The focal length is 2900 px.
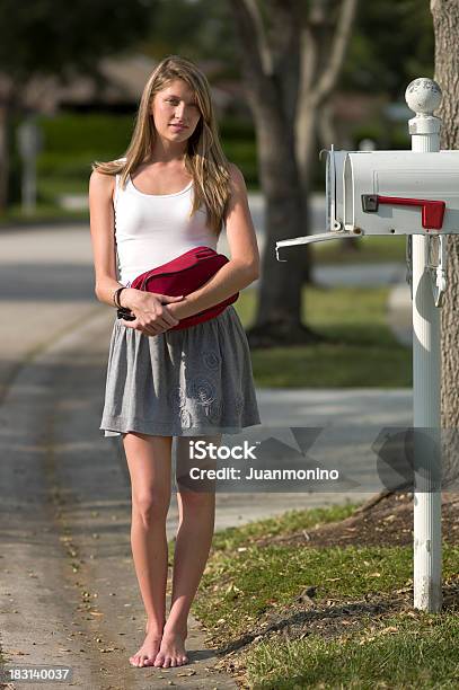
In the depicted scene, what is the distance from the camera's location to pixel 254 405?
9.05m

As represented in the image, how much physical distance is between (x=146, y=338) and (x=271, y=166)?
17.1 metres

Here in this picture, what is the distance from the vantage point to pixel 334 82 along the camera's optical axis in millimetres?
36219

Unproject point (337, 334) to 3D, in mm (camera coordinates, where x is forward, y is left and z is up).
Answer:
(27141, -1012, 100)

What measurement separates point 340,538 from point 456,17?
213cm

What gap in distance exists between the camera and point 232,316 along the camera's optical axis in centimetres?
895

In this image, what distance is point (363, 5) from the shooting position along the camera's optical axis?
177ft

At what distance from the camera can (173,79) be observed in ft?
28.7

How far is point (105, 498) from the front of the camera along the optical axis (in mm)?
14102

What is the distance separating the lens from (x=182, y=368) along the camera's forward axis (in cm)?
875

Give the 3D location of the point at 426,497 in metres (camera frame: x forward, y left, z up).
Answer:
(9.24, -0.63, -0.49)

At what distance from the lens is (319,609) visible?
965cm

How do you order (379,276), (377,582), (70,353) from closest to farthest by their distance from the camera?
(377,582), (70,353), (379,276)

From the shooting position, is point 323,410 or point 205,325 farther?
point 323,410

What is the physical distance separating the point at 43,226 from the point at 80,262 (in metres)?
21.4

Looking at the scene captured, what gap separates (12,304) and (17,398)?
12877mm

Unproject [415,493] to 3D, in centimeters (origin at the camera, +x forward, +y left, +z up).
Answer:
(933, -60, -48)

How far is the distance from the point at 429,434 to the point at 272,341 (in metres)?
16.3

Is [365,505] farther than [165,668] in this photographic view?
Yes

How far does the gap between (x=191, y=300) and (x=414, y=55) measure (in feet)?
191

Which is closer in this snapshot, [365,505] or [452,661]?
[452,661]

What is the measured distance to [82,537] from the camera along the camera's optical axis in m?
12.7

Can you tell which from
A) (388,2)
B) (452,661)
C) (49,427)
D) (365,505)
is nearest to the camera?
(452,661)
